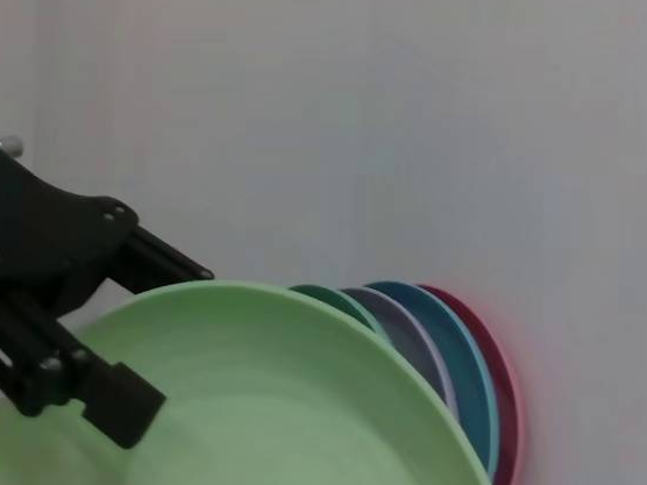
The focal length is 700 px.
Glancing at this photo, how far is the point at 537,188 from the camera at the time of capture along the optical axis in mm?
480

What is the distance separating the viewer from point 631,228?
43.5 centimetres

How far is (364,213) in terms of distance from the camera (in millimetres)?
592

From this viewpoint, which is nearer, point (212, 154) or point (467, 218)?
point (467, 218)

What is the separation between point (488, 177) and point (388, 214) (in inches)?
3.80

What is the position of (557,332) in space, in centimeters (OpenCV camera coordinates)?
(15.4, 5.9, 46.5)

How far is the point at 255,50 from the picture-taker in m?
0.698

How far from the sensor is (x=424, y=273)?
54.1cm

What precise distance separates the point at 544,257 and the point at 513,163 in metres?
0.070

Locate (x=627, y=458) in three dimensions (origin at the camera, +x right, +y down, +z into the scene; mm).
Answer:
(184, 131, 430)

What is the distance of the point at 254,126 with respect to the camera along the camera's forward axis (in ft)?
2.279

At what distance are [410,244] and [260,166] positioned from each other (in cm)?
20.2

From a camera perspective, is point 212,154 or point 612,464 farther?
point 212,154

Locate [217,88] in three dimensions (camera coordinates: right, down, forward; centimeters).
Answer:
(-11.2, -16.2, 74.0)

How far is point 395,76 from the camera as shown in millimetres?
578

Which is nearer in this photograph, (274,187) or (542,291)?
(542,291)

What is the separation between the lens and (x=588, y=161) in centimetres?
45.7

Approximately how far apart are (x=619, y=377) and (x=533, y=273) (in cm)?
8.5

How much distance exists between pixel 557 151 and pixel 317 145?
0.234 metres

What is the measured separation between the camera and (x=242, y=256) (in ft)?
2.298

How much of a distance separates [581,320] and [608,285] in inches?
1.13
